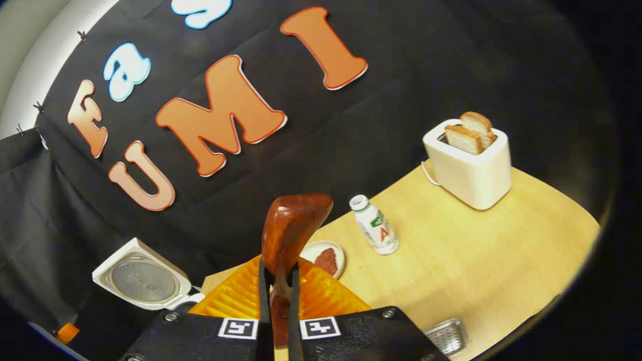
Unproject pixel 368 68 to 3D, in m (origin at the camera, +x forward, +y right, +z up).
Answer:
(0.619, 0.168, 0.393)

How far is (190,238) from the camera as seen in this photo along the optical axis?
83.0cm

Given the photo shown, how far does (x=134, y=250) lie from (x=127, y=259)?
0.042 metres

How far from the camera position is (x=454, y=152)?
41.0 centimetres

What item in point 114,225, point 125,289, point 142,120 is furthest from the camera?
point 114,225

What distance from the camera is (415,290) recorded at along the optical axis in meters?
0.385

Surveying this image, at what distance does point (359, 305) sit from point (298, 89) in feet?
2.173

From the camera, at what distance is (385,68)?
62.6cm

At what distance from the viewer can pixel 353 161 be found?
2.522ft

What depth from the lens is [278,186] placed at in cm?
76.4

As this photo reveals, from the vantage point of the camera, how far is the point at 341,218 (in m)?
0.757

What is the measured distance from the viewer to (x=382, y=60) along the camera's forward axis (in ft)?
2.003

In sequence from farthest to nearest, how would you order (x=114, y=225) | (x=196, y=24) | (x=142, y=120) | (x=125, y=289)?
(x=114, y=225)
(x=142, y=120)
(x=196, y=24)
(x=125, y=289)

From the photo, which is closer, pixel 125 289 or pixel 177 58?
pixel 125 289

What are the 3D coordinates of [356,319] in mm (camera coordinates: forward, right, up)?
(75, 18, -65)

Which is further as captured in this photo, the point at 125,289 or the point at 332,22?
the point at 332,22

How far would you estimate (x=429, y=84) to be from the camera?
0.659m

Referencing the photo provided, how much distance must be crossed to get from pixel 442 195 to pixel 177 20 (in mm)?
1028

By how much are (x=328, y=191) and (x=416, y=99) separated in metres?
0.490

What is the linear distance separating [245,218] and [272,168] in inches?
9.91

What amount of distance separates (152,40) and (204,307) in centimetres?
85.9

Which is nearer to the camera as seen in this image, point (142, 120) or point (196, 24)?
point (196, 24)

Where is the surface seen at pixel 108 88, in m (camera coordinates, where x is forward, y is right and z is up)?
(0.465, -0.757, 0.365)
